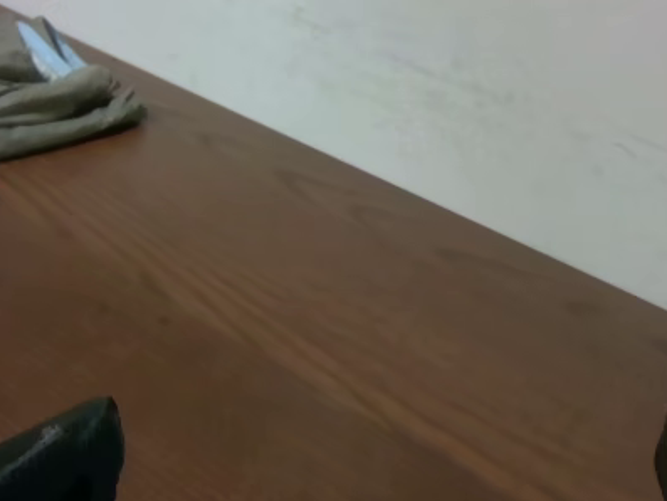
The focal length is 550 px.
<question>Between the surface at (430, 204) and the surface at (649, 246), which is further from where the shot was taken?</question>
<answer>The surface at (430, 204).</answer>
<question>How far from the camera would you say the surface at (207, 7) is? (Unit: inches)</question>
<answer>Around 27.9 inches.</answer>
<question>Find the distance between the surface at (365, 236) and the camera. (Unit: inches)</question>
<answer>Around 21.0 inches.</answer>
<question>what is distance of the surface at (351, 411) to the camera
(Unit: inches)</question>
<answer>Around 13.3 inches.</answer>
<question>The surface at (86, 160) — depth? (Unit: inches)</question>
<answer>Around 20.9 inches.</answer>
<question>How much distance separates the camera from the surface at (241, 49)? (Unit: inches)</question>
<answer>Around 27.7 inches.</answer>
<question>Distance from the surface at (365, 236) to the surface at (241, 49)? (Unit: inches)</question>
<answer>Around 13.0 inches.</answer>
